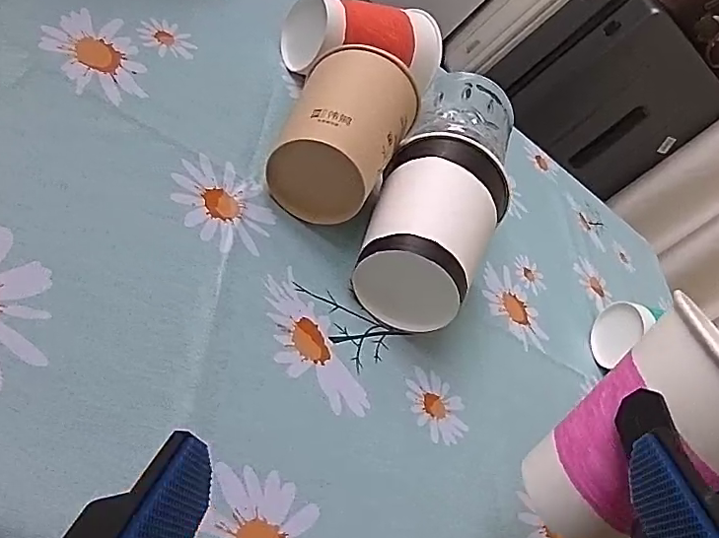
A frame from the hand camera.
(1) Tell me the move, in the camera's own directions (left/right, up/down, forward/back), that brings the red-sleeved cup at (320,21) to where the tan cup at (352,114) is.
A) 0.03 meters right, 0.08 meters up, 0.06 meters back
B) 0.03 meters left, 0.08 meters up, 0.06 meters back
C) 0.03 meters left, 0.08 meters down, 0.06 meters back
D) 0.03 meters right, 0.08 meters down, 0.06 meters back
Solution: D
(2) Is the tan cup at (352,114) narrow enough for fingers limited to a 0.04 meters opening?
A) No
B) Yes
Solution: A
